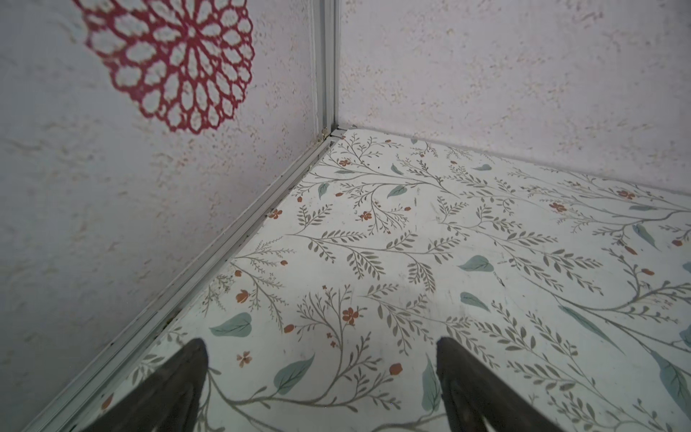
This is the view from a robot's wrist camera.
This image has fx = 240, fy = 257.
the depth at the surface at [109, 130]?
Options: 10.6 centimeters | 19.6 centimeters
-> 19.6 centimeters
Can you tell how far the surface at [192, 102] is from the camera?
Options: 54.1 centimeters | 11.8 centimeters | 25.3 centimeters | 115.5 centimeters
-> 25.3 centimeters
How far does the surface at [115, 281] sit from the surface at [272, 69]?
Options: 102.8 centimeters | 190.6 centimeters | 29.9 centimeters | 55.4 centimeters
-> 29.9 centimeters
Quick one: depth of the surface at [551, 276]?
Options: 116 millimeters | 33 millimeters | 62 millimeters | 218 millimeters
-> 218 millimeters
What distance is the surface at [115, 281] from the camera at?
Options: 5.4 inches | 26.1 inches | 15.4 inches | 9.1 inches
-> 9.1 inches
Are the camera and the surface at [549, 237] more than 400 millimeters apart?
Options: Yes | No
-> No
